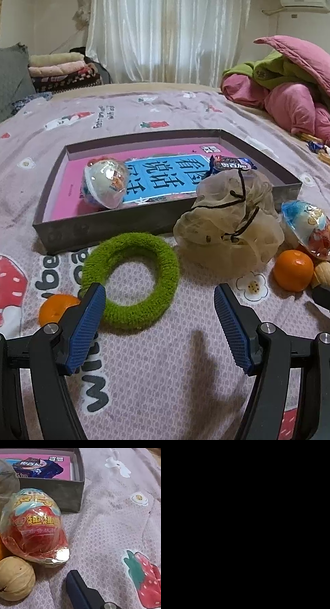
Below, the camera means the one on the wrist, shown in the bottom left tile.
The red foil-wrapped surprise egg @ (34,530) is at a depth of 11.5 cm.
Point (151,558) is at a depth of 17.4 cm.
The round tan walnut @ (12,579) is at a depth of 10.5 cm.
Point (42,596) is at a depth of 11.9 cm.
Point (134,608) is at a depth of 11.4 cm.
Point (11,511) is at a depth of 12.3 cm.
